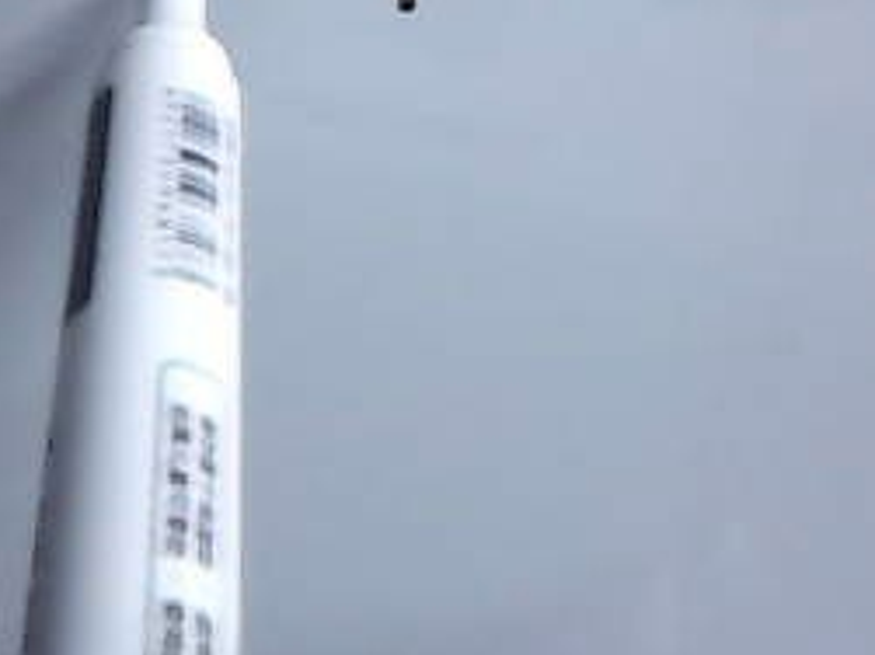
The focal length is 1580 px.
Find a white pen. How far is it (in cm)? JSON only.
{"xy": [130, 649], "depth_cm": 10.1}
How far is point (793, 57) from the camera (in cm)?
16.7
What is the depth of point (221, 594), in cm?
10.8
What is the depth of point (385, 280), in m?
0.188
